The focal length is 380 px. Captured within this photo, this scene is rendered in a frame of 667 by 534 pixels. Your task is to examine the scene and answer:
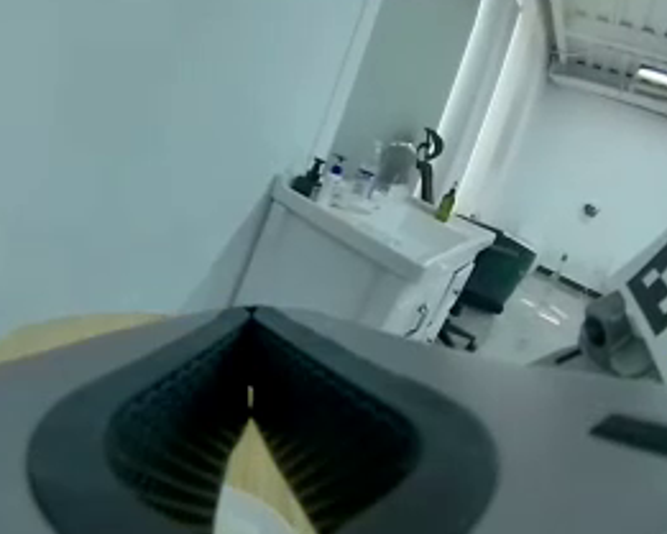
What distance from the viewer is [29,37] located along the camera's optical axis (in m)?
0.405

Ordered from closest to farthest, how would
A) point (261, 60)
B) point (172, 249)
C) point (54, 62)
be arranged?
point (54, 62), point (261, 60), point (172, 249)

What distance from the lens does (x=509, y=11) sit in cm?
226.4

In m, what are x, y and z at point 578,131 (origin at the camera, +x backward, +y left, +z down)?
(-4.409, -3.130, -1.455)

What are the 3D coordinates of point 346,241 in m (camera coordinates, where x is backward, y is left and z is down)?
(-0.966, -0.032, -0.061)

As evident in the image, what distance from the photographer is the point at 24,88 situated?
1.469 ft

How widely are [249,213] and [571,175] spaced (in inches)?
189.93

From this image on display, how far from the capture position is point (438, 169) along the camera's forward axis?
8.304ft

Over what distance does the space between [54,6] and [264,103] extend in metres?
0.553

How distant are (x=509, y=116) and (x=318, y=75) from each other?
327.9 centimetres

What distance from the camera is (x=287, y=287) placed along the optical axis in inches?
43.60

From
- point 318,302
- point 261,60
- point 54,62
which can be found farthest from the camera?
point 318,302

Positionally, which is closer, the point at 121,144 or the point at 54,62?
the point at 54,62

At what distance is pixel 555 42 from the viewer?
383.1cm

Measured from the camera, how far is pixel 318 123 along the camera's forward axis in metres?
1.102

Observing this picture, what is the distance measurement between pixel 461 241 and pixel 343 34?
88.5 cm

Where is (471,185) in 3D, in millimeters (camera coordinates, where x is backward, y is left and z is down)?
(-3445, -1251, -677)

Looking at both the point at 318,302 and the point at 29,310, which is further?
the point at 318,302

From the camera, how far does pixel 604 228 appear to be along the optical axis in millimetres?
4596

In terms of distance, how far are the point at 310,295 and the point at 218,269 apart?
26.7 cm

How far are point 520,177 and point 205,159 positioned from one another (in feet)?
15.698

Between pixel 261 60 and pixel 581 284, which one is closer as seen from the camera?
pixel 261 60

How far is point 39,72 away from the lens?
1.483 ft
